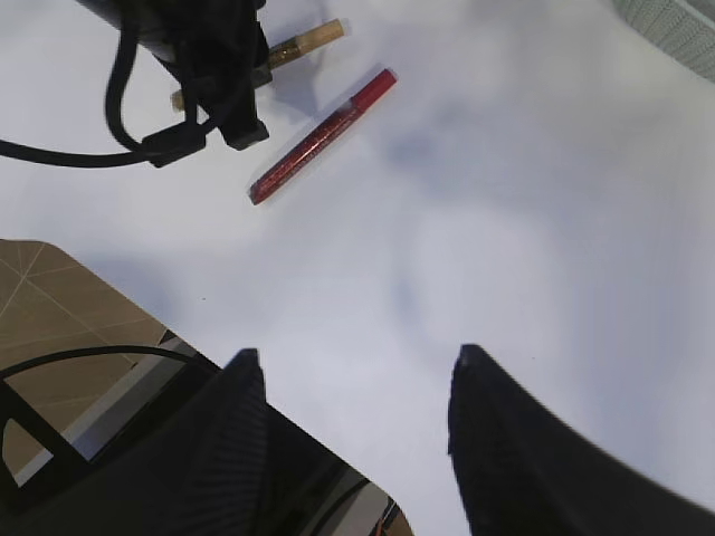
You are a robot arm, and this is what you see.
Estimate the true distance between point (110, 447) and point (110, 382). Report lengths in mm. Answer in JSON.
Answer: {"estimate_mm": 603}
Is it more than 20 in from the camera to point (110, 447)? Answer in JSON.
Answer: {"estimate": true}
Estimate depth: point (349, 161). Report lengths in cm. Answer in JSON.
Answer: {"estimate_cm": 38.2}
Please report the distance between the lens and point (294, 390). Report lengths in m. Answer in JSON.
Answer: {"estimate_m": 0.388}
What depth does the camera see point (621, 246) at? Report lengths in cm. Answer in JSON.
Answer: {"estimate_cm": 34.9}
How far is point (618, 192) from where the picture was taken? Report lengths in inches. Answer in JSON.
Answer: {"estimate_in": 13.8}
